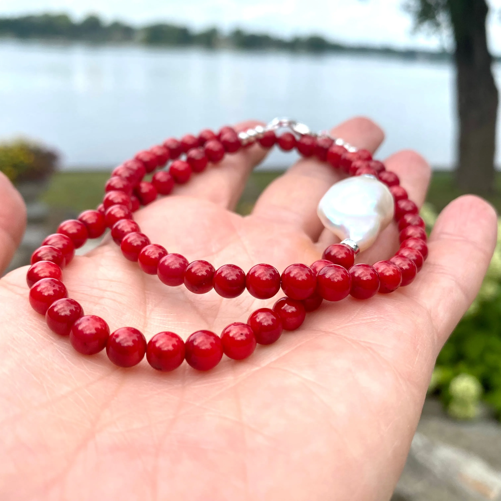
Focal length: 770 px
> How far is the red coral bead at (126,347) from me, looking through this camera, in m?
0.156
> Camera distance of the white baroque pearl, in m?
0.196
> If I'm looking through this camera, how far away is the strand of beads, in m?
0.173
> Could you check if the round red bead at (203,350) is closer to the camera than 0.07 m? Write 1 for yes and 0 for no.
0
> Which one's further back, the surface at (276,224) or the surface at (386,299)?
surface at (276,224)
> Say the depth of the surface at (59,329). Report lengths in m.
0.161
